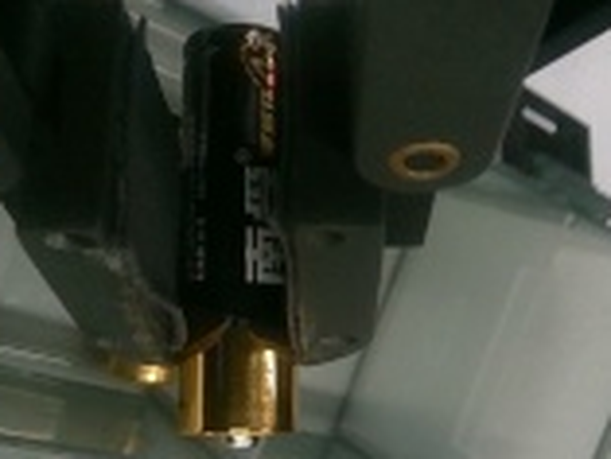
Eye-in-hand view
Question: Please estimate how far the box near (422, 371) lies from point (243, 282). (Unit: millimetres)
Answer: 93

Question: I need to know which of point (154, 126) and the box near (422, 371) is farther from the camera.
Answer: box near (422, 371)

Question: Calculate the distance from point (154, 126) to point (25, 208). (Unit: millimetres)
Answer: 17

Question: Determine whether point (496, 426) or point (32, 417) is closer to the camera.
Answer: point (32, 417)

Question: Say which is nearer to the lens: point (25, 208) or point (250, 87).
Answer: point (25, 208)

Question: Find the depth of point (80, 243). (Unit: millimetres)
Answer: 73

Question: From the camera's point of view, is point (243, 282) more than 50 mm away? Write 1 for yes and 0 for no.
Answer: 1

